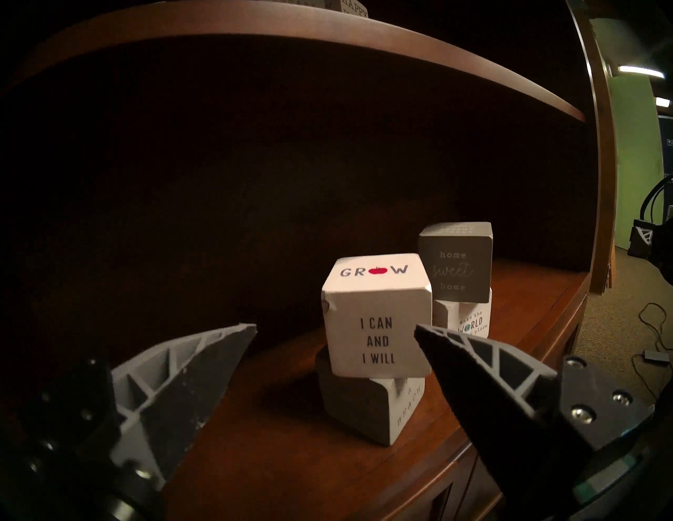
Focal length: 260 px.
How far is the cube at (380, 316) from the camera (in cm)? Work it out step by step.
Physical size ≈ 7.2 cm
Opposite edges: (323, 319), (431, 314)
Size in pixels = √((431 − 323)² + (319 − 314)²) = 108 px
Distance from the camera = focal length × physical size ÷ size in pixels = 260 × 7.2 ÷ 108 = 17.3 cm
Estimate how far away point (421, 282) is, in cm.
16.7
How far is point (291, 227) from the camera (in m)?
0.405
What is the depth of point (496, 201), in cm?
55.0
